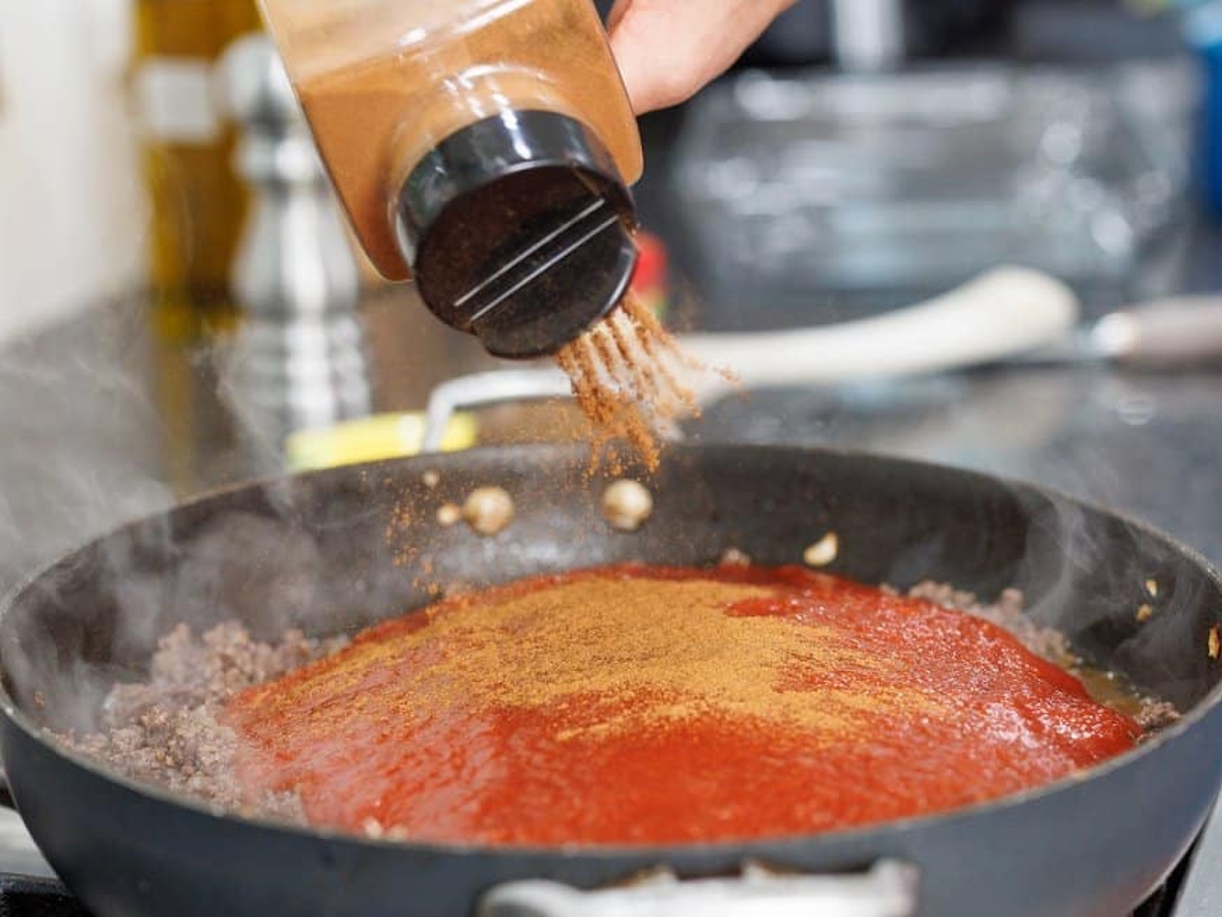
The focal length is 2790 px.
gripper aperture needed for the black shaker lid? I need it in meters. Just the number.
0.06
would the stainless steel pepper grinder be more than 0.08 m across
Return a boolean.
False
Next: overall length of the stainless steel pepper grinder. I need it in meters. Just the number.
0.18
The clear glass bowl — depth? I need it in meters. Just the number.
1.53
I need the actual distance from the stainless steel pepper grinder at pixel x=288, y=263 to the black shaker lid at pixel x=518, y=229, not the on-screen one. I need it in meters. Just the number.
0.59
